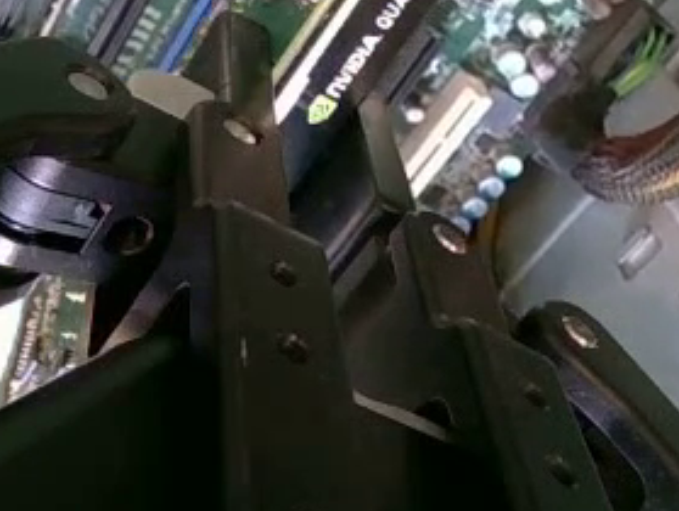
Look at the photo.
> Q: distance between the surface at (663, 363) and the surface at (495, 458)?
171 millimetres.
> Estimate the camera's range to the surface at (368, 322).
122 millimetres.
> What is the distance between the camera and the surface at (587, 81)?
279 millimetres.
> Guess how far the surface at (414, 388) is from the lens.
105 millimetres.
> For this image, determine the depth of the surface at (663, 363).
245 millimetres.
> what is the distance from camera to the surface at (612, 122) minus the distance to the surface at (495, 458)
183 millimetres.
